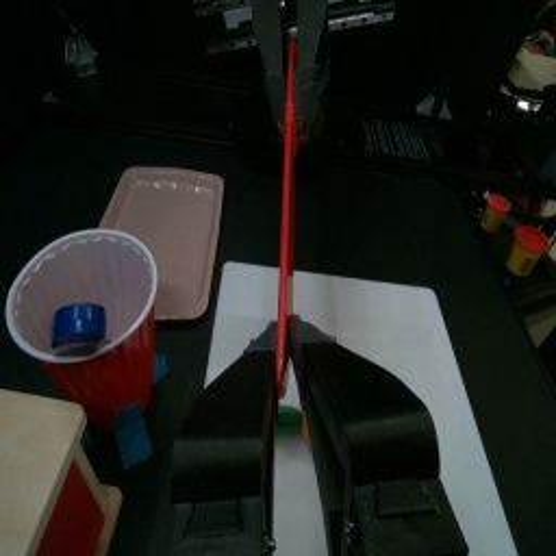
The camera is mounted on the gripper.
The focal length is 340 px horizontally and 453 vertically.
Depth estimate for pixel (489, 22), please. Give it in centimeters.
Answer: 67 cm
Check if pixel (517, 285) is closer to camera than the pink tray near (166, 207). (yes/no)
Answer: No
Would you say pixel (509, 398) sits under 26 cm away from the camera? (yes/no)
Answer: No
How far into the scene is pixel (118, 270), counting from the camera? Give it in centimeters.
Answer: 32 cm
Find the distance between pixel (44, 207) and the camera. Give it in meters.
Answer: 0.51 m
